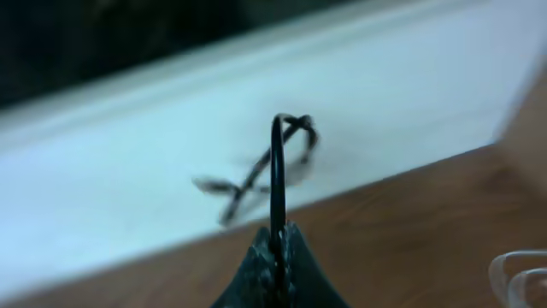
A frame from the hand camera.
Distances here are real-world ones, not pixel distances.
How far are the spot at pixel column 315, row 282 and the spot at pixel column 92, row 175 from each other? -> ~478 mm
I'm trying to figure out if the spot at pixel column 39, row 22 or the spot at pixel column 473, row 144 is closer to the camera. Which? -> The spot at pixel column 39, row 22
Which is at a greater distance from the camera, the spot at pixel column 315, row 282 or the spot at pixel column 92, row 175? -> The spot at pixel column 92, row 175
